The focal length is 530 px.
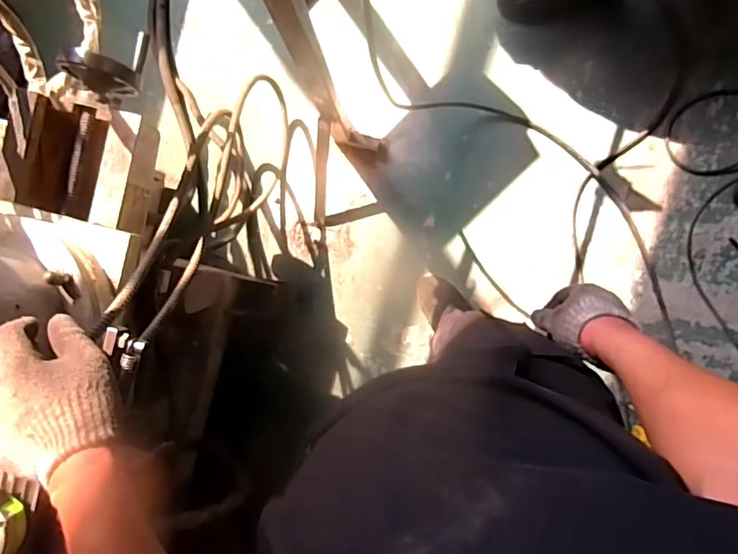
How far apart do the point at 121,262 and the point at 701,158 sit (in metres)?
1.369

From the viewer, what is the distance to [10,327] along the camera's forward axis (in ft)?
1.359

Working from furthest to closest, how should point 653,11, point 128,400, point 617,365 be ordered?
point 653,11, point 128,400, point 617,365

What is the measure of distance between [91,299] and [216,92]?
87.1 centimetres

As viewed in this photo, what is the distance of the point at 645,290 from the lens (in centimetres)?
139.0

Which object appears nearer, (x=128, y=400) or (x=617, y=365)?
(x=617, y=365)

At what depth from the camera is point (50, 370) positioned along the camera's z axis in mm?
393

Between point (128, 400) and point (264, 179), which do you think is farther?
point (264, 179)

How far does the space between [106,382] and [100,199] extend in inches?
23.58

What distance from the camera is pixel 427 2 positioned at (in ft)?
4.824

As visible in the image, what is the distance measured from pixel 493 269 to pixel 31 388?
1.193m

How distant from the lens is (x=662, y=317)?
1.398 metres

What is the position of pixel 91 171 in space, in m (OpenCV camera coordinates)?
(-0.537, -0.203, 0.970)

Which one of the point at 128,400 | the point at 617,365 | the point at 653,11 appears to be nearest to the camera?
the point at 617,365

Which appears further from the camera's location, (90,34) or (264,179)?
(264,179)

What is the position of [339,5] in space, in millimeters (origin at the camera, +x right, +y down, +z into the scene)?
(-93, -767, 1511)

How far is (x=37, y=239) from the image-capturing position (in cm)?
82.1

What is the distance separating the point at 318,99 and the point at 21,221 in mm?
649

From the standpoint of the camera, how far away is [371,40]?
4.715 feet

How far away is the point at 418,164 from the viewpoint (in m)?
1.461

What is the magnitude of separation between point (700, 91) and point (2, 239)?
1.578 metres

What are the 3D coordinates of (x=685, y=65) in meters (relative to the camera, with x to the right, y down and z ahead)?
(0.767, -0.518, 1.405)

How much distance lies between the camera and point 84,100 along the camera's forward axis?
3.057 feet
